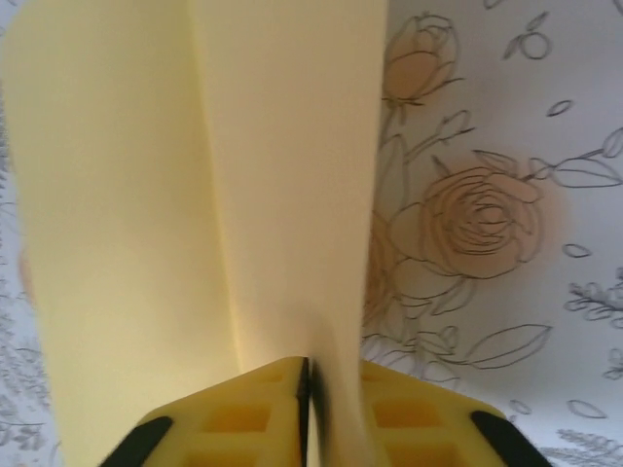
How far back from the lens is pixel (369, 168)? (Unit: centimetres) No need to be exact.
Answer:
10 cm
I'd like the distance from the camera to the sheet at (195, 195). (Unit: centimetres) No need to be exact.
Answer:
13 cm
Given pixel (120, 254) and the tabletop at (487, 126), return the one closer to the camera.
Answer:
The tabletop at (487, 126)
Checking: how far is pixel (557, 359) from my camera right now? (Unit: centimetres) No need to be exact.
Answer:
9 cm
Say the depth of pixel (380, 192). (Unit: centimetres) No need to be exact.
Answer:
10 cm
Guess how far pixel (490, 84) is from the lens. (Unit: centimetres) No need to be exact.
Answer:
8 cm
